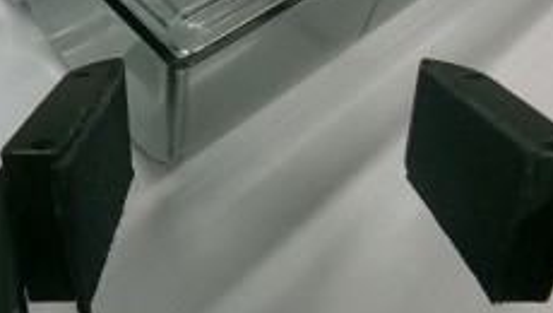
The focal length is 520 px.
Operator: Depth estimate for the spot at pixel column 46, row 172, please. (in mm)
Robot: 60 millimeters.
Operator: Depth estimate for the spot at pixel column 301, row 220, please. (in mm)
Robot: 122 millimeters.
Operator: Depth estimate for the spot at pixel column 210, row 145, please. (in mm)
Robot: 128 millimeters.
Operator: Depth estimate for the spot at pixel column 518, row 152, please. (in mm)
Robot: 66 millimeters.
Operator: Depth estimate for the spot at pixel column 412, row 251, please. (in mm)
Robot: 123 millimeters.
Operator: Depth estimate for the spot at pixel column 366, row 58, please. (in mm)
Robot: 151 millimeters.
